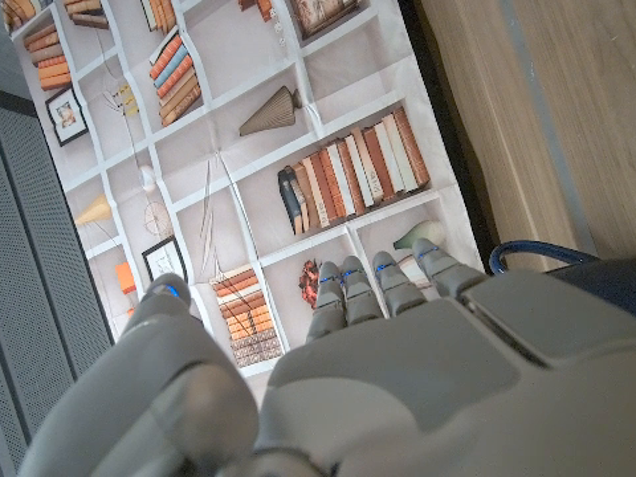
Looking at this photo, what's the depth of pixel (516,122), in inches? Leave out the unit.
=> 13.9
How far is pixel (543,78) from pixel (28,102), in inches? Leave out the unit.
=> 83.6
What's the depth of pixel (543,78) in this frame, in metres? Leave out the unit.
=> 0.282
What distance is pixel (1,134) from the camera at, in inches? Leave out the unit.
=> 50.9
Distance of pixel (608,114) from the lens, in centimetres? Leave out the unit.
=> 22.5
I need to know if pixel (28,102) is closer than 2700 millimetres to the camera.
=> Yes.
